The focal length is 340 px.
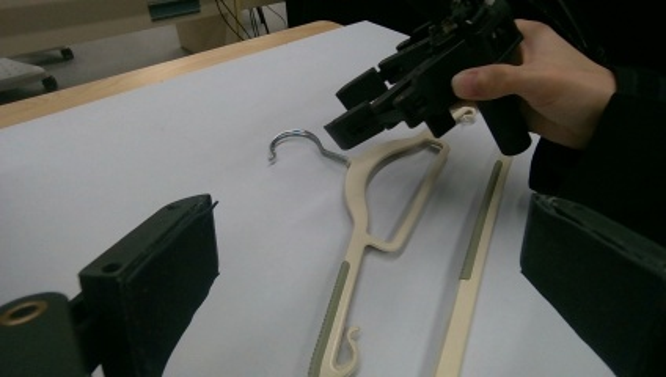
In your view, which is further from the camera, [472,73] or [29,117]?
[29,117]

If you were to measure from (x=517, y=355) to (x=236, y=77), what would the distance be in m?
0.40

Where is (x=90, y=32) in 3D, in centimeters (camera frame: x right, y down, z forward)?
(-85.2, -54.8, 118.4)

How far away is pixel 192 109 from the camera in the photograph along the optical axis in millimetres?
369

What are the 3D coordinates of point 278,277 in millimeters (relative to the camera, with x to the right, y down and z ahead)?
(-36, 59, 225)

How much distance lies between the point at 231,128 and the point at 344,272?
20.4cm

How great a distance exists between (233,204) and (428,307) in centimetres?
16.2

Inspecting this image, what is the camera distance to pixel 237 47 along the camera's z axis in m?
0.55

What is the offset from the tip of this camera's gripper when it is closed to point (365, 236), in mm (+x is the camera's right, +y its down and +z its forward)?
(14, 28, 135)

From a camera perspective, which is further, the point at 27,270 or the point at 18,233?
the point at 18,233

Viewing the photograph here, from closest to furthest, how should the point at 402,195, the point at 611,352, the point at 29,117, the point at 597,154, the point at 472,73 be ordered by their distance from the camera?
the point at 611,352 → the point at 472,73 → the point at 597,154 → the point at 402,195 → the point at 29,117

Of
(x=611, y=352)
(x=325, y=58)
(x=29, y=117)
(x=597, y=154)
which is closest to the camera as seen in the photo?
(x=611, y=352)

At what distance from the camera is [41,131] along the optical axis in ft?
1.06

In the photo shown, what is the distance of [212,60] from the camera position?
0.51 m

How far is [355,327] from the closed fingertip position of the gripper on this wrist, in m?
0.12

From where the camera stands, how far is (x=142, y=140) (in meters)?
0.32

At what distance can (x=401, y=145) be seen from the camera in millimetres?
334

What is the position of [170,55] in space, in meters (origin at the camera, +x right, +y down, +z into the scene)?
(-0.892, -0.726, 1.854)

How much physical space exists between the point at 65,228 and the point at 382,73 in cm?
26.5

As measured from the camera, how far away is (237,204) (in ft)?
0.89

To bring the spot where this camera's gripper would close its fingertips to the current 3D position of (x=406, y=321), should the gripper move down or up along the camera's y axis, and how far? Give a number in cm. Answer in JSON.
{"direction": "down", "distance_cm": 7.4}

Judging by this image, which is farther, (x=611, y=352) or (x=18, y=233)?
(x=18, y=233)

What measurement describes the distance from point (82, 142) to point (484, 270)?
1.189 ft

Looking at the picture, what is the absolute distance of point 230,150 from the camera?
0.32m

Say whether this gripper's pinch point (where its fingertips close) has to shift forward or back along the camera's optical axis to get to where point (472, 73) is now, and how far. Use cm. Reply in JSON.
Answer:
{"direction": "forward", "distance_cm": 8.2}

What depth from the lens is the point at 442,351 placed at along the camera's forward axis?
0.636ft

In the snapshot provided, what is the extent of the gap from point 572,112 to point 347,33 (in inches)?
17.11
